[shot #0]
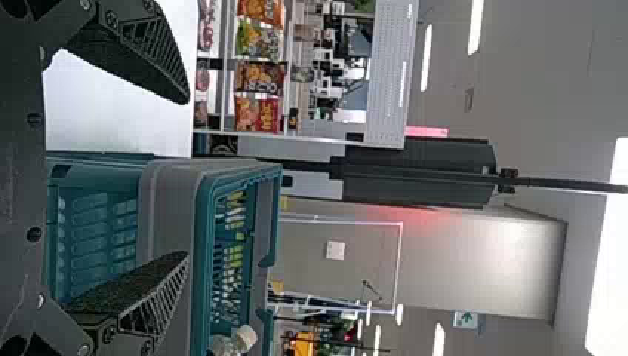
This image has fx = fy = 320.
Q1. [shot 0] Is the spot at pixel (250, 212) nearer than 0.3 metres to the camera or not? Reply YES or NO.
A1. NO

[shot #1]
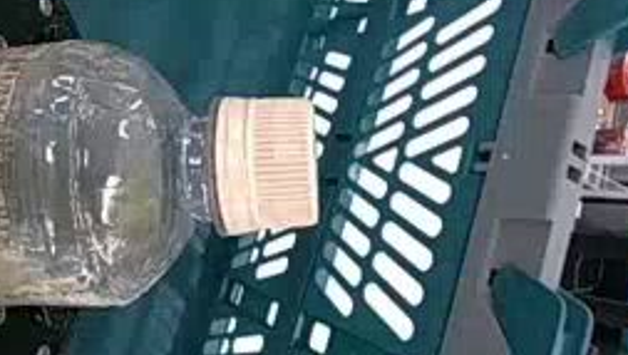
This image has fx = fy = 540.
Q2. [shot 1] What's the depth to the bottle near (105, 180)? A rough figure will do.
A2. approximately 0.12 metres

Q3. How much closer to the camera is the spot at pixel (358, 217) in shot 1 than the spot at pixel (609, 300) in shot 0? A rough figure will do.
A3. 1.42 metres

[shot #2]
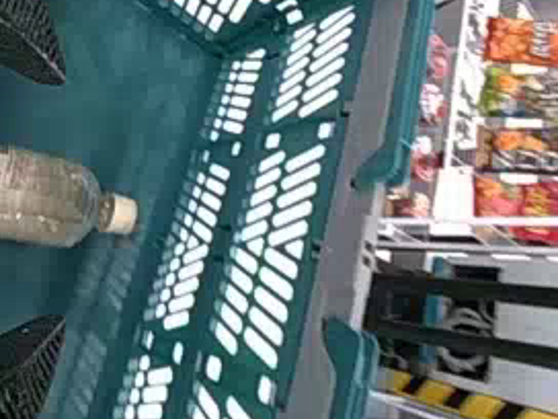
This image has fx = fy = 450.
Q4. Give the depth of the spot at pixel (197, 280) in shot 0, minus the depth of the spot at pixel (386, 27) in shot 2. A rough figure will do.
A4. -0.05 metres

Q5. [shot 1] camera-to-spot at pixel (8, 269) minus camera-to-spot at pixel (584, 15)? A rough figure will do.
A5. approximately -0.06 metres

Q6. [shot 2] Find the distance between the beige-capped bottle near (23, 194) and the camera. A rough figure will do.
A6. approximately 0.28 metres

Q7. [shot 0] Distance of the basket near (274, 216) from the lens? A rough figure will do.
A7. approximately 0.55 metres

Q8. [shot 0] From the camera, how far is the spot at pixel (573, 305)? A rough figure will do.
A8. approximately 1.99 metres

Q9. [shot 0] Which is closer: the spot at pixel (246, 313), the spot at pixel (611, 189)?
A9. the spot at pixel (246, 313)

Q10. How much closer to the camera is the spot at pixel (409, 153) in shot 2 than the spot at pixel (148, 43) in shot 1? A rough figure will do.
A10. 0.07 metres

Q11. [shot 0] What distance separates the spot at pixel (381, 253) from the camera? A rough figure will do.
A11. approximately 2.24 metres

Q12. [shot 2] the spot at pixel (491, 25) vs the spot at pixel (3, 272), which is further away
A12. the spot at pixel (491, 25)

